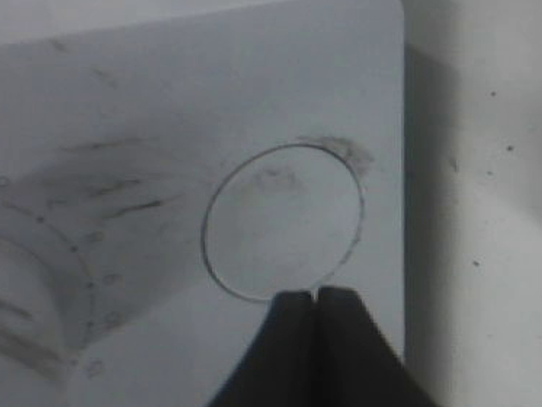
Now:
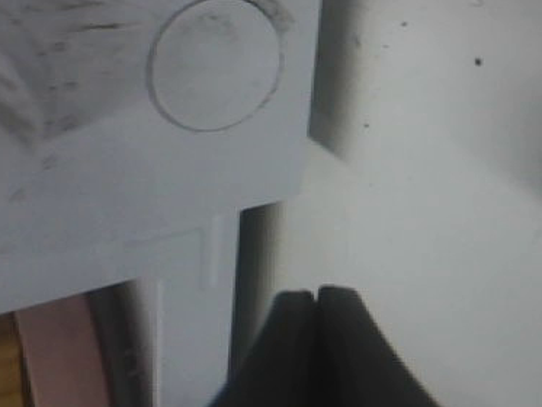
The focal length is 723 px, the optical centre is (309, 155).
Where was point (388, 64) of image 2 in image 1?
[495, 196]
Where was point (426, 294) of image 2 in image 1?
out of view
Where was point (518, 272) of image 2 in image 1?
out of view
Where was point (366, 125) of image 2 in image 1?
[475, 265]
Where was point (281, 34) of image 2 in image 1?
[359, 176]
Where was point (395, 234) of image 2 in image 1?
[527, 401]
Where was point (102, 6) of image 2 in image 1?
[140, 185]
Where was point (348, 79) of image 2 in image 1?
[446, 208]
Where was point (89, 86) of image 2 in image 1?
[134, 275]
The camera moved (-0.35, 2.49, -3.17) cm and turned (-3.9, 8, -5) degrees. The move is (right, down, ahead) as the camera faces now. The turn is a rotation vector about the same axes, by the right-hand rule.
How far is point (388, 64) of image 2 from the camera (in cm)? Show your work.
Match in image 1: (495, 196)
Lens distortion: small
With the camera's turn undone = (495, 196) rotated by (3.9, -8, 5) degrees = (388, 158)
Parallax in y = 158 - 64 = 94 px
Pixels from centre = 158 - 155 = 3 px
Depth = (focal length · move down - pixels from centre · move ahead) / parallax = (723 · 2.49 - 3 · (-3.17)) / 94 = (1800.27 - (-9.51)) / 94 = 1809.78 / 94 = 19.3 cm
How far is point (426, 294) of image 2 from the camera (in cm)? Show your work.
Match in image 1: out of view, so can't triangulate
Depth by eye ≈ 19.9 cm
